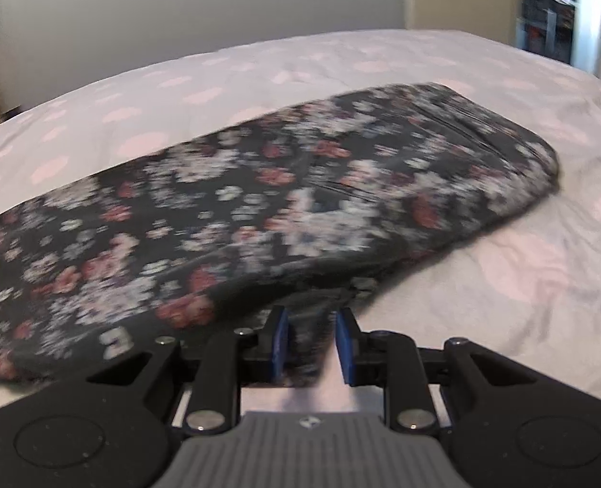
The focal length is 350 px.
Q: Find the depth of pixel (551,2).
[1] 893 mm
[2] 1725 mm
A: 2
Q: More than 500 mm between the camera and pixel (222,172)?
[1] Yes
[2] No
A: 2
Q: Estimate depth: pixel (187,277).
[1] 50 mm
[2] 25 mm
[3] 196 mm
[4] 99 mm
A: 3
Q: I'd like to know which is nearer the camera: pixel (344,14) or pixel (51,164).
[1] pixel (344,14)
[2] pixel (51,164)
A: 2
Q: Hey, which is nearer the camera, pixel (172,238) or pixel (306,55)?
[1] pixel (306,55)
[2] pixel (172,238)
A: 2
